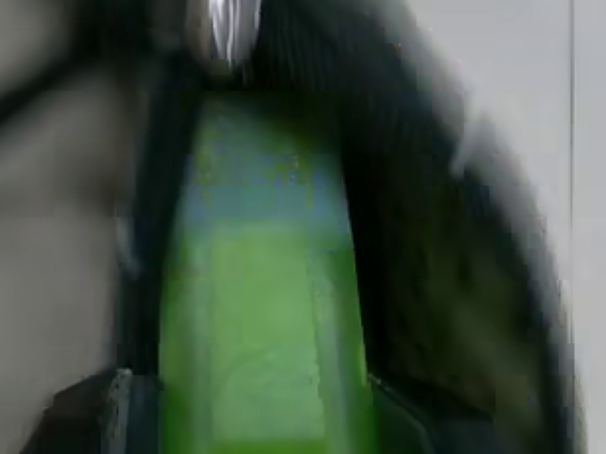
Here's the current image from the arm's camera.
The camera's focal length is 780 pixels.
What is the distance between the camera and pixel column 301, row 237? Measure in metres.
I'd say 0.099 m.

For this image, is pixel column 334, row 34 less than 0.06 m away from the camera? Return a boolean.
False

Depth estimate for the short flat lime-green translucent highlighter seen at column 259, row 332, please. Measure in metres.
About 0.091 m.

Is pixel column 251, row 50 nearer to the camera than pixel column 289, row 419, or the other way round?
Looks like pixel column 289, row 419.

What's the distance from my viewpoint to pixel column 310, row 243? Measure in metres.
Approximately 0.098 m.

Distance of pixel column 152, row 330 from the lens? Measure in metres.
The depth is 0.097 m.

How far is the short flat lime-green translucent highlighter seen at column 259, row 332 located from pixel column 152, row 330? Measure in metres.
About 0.015 m apart.

